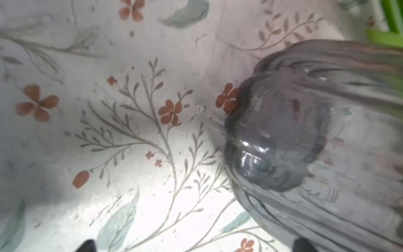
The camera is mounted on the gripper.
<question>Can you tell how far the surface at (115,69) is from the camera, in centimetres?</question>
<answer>11.2 cm.</answer>
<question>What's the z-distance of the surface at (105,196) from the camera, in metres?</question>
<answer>0.123 m.</answer>
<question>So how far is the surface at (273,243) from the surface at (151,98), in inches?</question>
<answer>5.2 in.</answer>
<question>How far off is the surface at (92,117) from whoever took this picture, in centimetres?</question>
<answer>11.2 cm.</answer>
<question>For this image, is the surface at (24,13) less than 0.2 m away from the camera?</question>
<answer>Yes.</answer>
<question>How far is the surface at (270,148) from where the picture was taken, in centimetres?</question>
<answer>11.0 cm.</answer>
